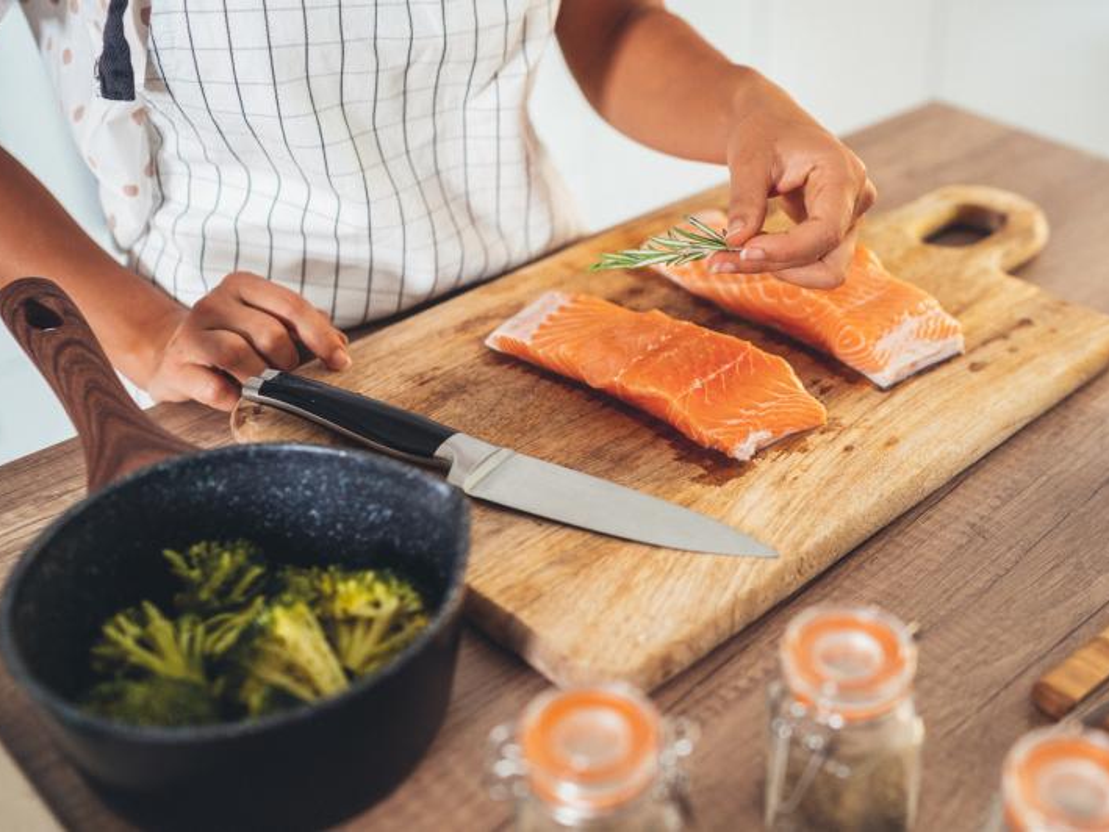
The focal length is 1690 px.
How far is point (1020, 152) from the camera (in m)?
1.169
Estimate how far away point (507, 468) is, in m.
0.796
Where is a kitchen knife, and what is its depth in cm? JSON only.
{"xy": [504, 468], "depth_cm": 79.5}
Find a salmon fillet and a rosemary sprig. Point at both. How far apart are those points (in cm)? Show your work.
Salmon fillet: pixel (665, 369), depth ≈ 85.5 cm
Rosemary sprig: pixel (668, 249), depth ≈ 92.7 cm
Gap across the image ≈ 6.8 cm
Depth gap = 92.7 - 85.5 = 7.2 cm
Total distance = √(gap across the image² + depth gap²) = √(6.8² + 7.2²) = 9.9 cm
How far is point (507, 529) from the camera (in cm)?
77.8
